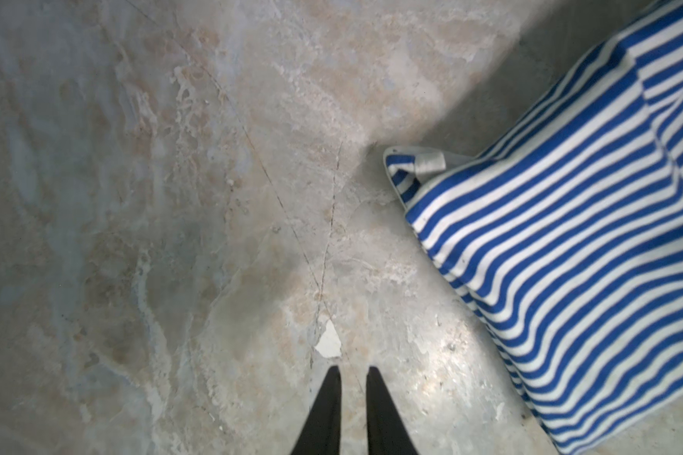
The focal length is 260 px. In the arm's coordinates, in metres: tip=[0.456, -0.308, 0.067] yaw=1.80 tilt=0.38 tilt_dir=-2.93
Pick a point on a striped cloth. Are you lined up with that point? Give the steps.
Striped cloth: at (573, 228)
Spot straight below the gripper: (351, 311)
Offset right in the image ~ 0.107 m
Offset up in the image ~ 0.047 m
Image right, in the arm's axes = (cos(yaw), sin(yaw)) = (cos(1.80), sin(1.80)) = (-0.227, 0.974)
Image up, in the arm's axes = (-sin(yaw), cos(yaw)) = (-0.974, -0.227)
Move = offset right * image right + offset up * image up = 0.107 * (-0.227, 0.974) + 0.047 * (-0.974, -0.227) = (-0.070, 0.094) m
Target = tip + move = (0.456, -0.308) + (-0.070, 0.094) = (0.386, -0.214) m
Length of the move = sqrt((-0.070)**2 + 0.094**2) = 0.117 m
Lined up (within 0.02 m)? 0.117 >= 0.02, so no
